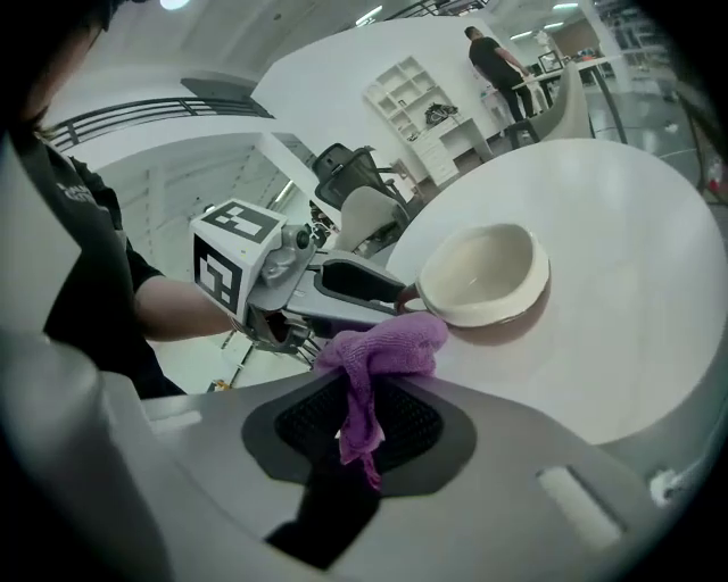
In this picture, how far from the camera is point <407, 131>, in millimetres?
About 2161 mm
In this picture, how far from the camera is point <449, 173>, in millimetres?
About 2183 mm
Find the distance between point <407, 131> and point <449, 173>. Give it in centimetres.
About 98.9 cm
